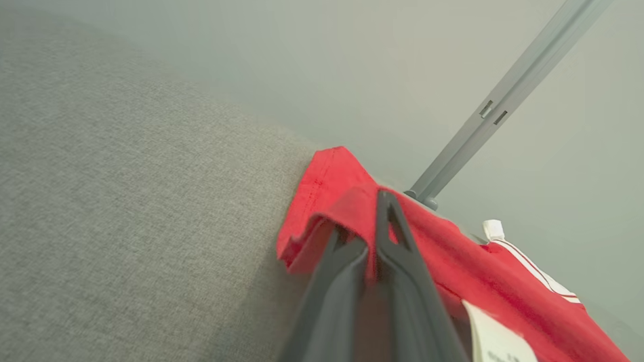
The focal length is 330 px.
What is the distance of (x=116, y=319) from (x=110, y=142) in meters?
0.13

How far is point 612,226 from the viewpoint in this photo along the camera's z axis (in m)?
0.75

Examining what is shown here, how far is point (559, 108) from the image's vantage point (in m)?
0.63

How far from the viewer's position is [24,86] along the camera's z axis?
0.813ft

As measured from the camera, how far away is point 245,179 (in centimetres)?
27.8

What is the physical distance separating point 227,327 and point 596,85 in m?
0.78

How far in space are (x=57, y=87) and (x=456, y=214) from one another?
77.9 centimetres

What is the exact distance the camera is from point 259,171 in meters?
0.30

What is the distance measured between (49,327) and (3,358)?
0.057 feet

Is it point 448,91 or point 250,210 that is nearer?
point 250,210

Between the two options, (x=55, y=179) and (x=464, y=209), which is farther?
(x=464, y=209)

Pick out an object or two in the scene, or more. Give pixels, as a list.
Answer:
- jersey [537, 331]

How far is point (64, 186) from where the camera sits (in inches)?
7.89

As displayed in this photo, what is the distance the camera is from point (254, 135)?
34.5 centimetres

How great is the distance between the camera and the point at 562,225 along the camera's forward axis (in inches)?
30.42

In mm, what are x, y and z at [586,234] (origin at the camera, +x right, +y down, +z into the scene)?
(684, 140, 775)

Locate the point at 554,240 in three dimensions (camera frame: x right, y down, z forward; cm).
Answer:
(60.9, 15.6, 79.7)

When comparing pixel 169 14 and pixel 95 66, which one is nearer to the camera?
pixel 95 66
